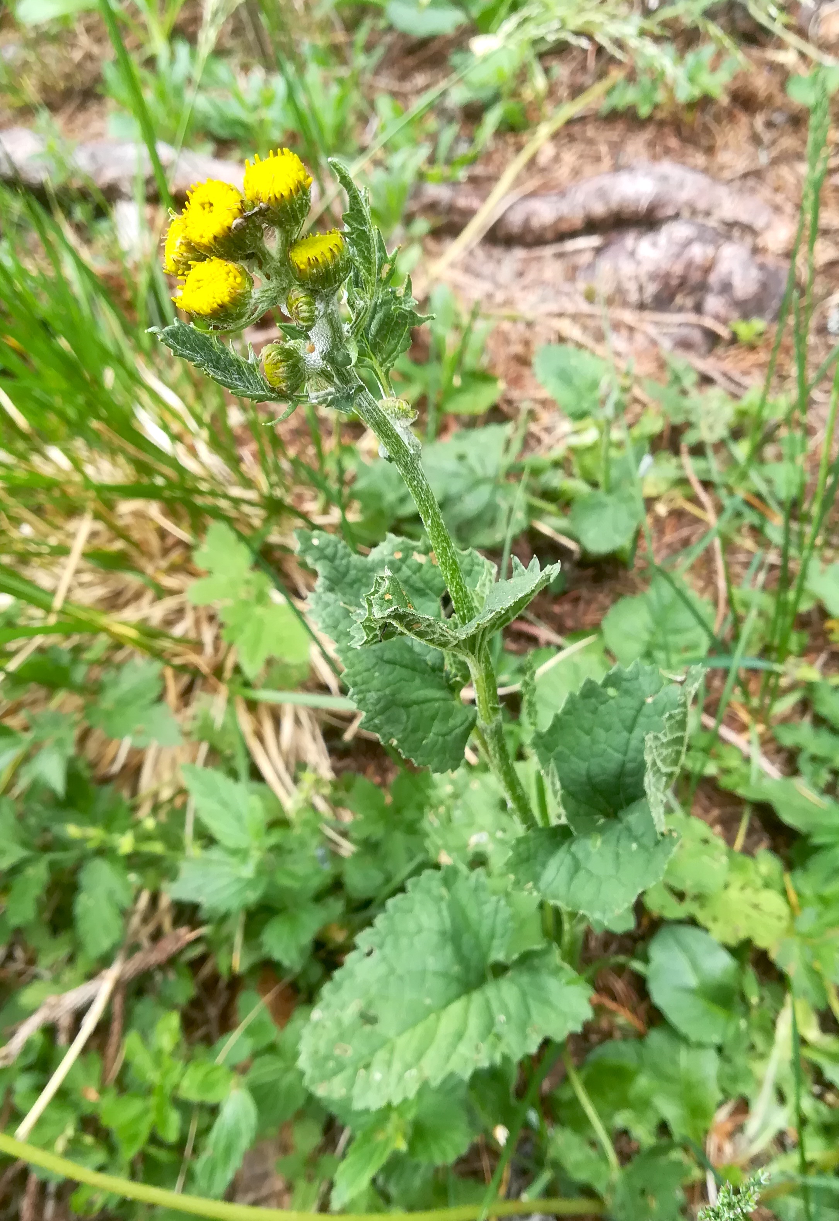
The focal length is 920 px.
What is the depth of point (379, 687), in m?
0.205
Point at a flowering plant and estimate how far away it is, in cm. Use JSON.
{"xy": [415, 678], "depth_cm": 21.1}
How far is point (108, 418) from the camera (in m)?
0.334
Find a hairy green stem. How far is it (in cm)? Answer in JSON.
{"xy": [456, 593], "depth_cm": 18.6}
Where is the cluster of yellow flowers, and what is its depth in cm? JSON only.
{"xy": [239, 237], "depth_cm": 16.0}
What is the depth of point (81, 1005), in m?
0.299
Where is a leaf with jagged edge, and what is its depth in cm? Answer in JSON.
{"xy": [433, 997], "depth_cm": 22.4}
